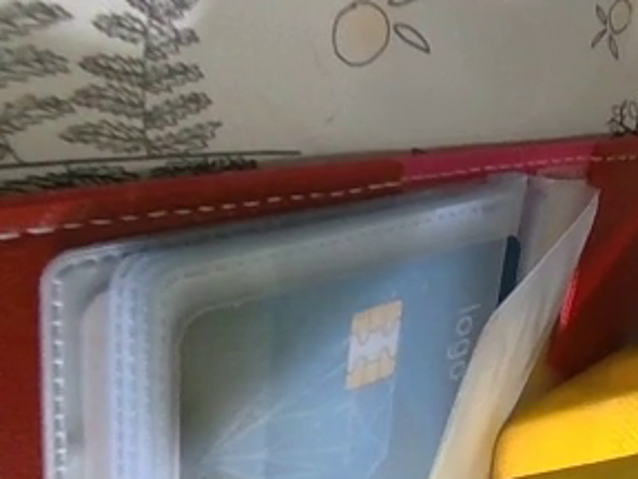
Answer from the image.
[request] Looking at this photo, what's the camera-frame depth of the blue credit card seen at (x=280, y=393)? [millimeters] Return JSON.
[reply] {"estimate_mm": 105}
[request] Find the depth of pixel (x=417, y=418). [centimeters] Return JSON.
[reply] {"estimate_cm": 12.3}
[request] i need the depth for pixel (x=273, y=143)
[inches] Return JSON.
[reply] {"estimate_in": 4.1}
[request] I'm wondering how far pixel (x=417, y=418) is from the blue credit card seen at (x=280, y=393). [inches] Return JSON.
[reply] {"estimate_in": 1.1}
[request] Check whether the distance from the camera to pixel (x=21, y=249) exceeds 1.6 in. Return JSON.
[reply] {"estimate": true}
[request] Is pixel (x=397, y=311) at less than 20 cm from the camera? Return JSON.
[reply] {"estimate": true}
